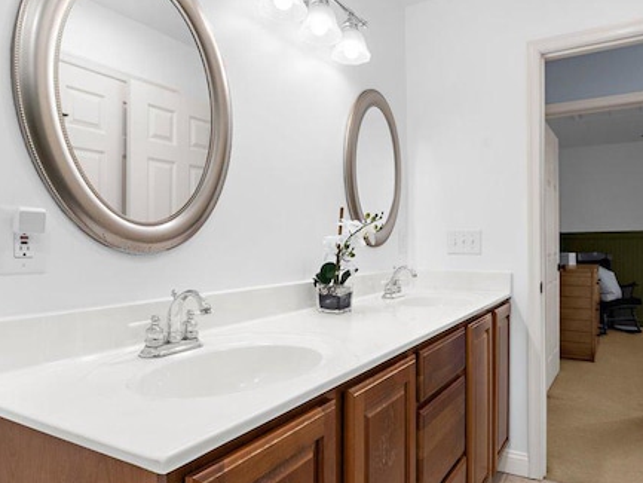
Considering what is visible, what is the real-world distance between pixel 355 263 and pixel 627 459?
66.2 inches

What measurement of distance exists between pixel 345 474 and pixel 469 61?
2.08 meters

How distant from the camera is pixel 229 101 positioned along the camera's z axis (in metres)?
1.46

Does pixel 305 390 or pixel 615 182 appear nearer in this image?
pixel 305 390

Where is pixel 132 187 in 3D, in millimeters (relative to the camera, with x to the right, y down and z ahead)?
(-453, -130, 1216)

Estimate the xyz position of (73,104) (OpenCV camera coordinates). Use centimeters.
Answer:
(-54, -30, 111)

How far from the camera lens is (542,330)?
7.09ft

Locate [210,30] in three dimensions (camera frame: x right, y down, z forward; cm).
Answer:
(-31, -61, 142)

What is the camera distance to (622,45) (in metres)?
2.01

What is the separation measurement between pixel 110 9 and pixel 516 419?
2.24 metres

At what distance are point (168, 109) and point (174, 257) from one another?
1.30ft

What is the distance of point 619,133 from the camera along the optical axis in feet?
17.9

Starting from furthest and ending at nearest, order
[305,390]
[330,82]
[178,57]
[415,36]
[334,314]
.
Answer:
1. [415,36]
2. [330,82]
3. [334,314]
4. [178,57]
5. [305,390]

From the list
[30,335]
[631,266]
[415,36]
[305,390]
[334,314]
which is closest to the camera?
[305,390]

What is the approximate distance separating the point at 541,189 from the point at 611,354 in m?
2.87

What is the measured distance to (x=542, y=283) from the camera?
7.24 ft

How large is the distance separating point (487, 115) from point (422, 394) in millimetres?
1548

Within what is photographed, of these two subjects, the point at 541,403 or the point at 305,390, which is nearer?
the point at 305,390

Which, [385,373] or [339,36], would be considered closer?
[385,373]

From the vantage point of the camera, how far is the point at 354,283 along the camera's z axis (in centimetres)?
202

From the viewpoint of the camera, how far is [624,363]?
150 inches

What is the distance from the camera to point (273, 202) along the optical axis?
1.65 meters

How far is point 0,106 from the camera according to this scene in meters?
1.01
